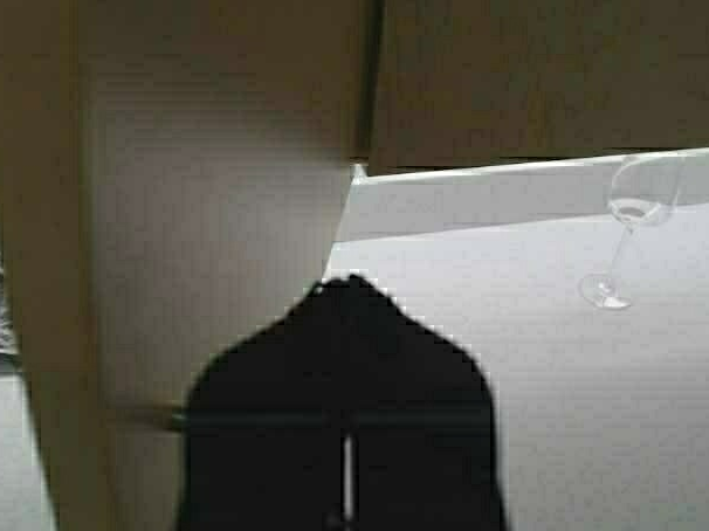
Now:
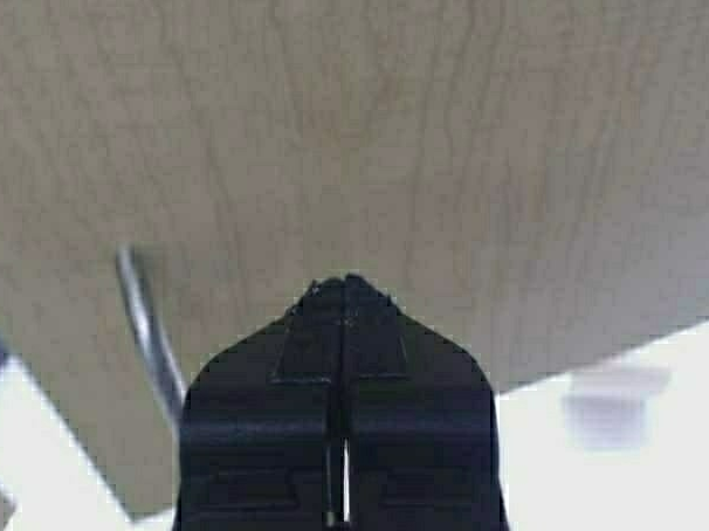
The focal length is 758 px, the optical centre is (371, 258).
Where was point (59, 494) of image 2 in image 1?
out of view
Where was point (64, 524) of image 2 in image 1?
out of view
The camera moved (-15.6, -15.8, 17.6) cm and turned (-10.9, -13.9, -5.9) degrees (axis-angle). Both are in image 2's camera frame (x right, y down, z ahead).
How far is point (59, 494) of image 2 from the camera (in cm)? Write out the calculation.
Same point in image 1: out of view, so can't triangulate
Estimated depth ≈ 60.3 cm
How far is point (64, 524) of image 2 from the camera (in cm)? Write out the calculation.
Same point in image 1: out of view, so can't triangulate
Estimated depth ≈ 58.8 cm
